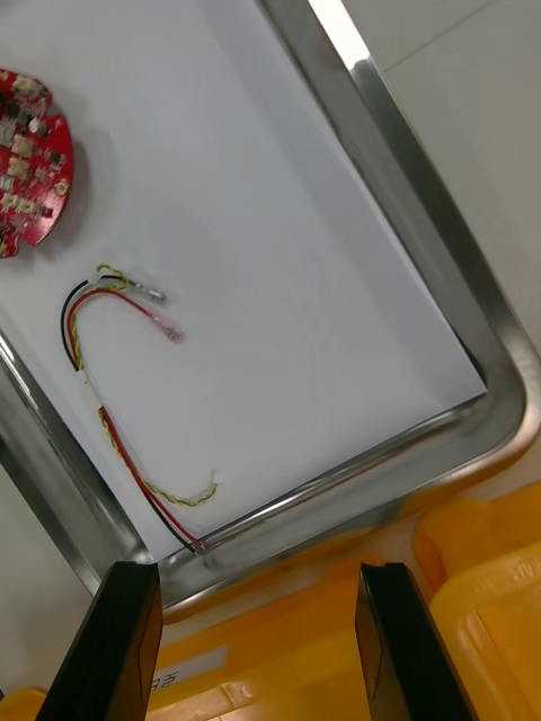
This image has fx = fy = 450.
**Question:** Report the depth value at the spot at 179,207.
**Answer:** 9.0 in

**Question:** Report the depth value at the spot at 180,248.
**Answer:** 9.2 in

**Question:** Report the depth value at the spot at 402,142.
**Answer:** 7.2 in

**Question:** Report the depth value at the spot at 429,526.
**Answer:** 9.2 in

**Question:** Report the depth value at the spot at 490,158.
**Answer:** 8.2 in

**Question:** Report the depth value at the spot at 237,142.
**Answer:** 8.7 in

